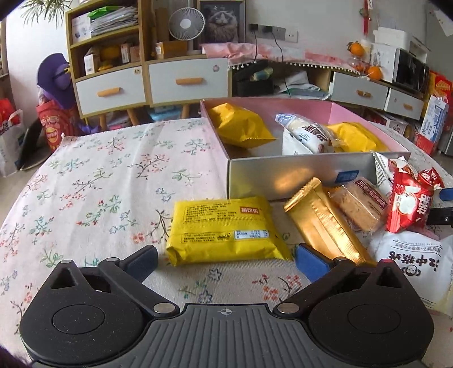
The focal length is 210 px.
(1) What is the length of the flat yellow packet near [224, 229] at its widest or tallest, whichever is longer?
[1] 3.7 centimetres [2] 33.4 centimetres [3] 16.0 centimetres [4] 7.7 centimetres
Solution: 4
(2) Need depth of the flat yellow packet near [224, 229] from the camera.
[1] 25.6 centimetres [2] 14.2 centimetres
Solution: 2
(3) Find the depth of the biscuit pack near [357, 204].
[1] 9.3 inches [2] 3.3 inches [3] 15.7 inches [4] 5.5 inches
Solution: 4
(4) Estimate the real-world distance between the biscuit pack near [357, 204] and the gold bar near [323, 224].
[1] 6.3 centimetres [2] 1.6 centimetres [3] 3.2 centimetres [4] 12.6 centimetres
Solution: 3
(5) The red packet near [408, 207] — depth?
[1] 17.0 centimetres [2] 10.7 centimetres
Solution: 2
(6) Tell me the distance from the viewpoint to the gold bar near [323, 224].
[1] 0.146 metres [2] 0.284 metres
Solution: 1
